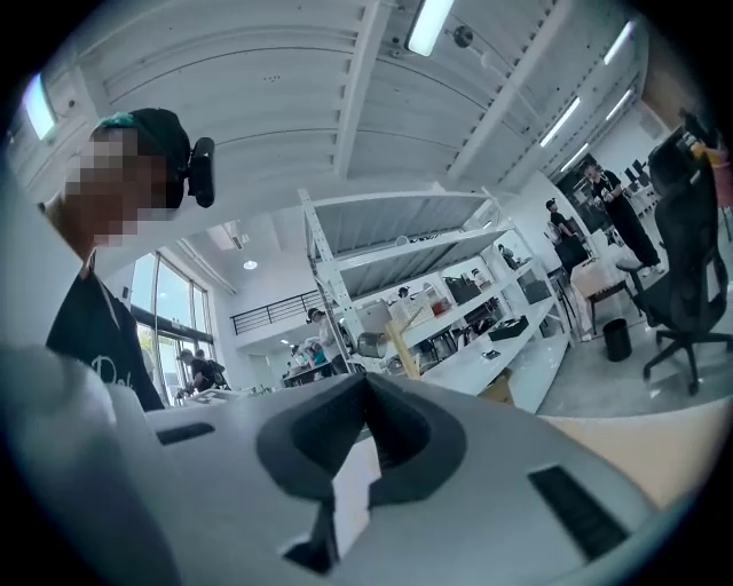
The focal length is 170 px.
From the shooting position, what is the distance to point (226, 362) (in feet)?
13.85

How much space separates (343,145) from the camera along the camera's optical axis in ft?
4.41

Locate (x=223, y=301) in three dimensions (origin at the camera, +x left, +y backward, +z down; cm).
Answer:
(499.2, -511.1, 40.4)

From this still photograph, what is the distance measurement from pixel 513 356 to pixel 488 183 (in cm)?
392.5

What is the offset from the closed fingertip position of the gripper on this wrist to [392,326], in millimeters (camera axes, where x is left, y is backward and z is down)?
(-61, -230, 20)

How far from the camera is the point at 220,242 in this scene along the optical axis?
4115 millimetres

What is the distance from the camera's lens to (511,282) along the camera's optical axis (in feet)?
3.40

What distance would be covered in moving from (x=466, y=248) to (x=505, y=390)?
118.3cm

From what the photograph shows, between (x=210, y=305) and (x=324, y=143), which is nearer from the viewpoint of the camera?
(x=324, y=143)

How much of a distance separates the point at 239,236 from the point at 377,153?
4.58 meters

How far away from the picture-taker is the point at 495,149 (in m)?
2.01

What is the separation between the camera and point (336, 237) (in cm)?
123.5

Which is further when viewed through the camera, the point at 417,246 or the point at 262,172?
the point at 262,172

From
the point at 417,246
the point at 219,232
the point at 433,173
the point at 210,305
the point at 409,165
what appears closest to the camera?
the point at 417,246

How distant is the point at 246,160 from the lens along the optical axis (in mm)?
1192

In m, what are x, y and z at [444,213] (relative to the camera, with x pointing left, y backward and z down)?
(-0.785, -1.532, -0.757)

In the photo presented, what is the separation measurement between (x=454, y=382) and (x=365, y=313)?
2.149 feet

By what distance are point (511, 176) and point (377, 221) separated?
13.366 ft

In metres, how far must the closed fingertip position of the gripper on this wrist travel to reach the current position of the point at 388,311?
0.99

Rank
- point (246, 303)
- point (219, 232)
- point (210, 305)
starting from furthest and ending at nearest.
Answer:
point (246, 303)
point (210, 305)
point (219, 232)

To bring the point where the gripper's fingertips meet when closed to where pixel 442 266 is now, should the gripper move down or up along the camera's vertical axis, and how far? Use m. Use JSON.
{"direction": "up", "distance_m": 0.301}

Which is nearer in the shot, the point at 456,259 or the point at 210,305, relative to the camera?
the point at 456,259

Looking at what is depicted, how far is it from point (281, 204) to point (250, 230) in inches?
155.15

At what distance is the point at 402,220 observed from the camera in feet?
4.55

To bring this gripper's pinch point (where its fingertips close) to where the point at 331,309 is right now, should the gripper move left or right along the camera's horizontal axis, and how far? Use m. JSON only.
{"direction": "left", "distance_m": 0.244}

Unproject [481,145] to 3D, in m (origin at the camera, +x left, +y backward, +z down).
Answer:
(-1.642, -1.729, -2.039)

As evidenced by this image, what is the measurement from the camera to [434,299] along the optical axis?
1301 millimetres
